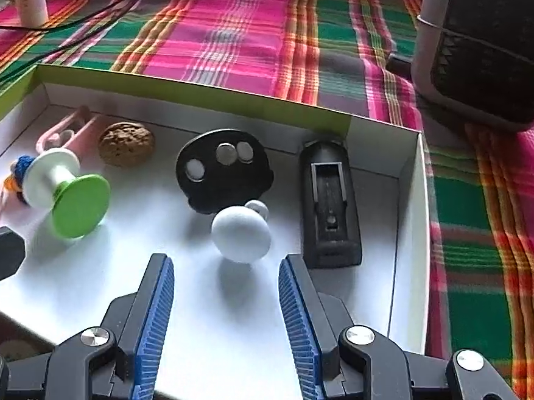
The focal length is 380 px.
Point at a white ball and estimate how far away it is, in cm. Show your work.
Pixel: (240, 234)
Endpoints: (225, 208), (256, 260)
Span in the image = sqrt((256 - 225)^2 + (260 - 208)^2) = 61 px
Physical span: about 2.5 cm
Distance = focal length * physical span / span in the image = 380 * 2.5 / 61 = 15.6 cm
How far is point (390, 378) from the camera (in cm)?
6.3
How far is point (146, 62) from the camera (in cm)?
27.9
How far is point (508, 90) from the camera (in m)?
0.20
